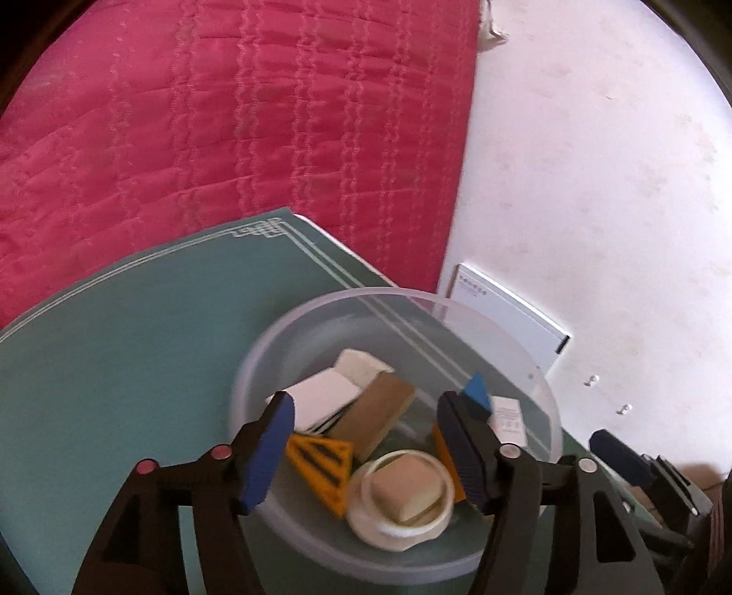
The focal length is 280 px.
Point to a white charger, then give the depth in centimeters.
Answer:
(508, 414), 17.8 centimeters

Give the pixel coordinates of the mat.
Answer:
[115,366]

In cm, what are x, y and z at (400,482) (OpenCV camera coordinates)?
(1.7, 8.5, 13.1)

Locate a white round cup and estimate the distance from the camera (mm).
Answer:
(368, 517), 123 mm

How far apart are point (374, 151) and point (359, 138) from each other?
0.047 m

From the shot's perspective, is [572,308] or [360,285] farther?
[572,308]

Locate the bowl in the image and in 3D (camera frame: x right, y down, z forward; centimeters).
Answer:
(256, 362), at (-7.3, 2.7, 17.5)

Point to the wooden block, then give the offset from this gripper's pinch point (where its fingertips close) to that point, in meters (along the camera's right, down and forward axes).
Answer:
(373, 419), offset (0.004, 0.026, 0.038)

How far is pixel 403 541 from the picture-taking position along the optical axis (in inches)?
4.67

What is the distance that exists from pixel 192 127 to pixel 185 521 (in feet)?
1.517

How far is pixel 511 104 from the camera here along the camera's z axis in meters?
0.488

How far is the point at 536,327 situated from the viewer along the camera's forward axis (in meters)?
0.691

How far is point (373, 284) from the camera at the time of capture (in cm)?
31.9

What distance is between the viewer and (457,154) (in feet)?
2.088

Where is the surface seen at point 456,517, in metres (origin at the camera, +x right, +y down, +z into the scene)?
(0.055, 0.122, 0.138)

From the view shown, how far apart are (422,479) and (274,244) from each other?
1.126 ft

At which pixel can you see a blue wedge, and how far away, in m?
(478, 392), 0.183 m

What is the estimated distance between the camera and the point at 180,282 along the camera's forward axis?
11.30 inches

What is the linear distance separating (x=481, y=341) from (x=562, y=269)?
0.551 m

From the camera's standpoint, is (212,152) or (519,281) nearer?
(212,152)

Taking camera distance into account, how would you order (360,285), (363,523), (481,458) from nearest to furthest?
(481,458) → (363,523) → (360,285)

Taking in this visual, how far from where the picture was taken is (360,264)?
347 millimetres

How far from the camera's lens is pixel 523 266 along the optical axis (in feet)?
2.242
